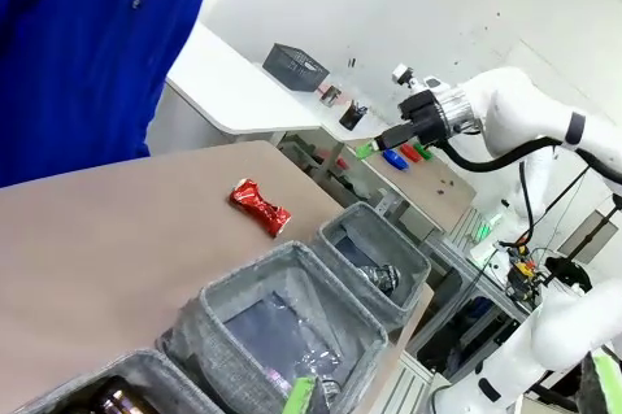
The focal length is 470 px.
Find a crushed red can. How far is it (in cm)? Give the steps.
Location: (246, 196)
Edge pixels: (236, 187), (283, 226)
Size in pixels = √((283 − 236)² + (226 − 187)²) = 61 px
Physical size ≈ 11.8 cm
Distance from the camera = focal length × physical size ÷ size in pixels = 470 × 11.8 ÷ 61 = 90.9 cm
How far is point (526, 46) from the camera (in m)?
2.758
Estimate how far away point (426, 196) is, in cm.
239.0
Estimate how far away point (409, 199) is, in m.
2.157
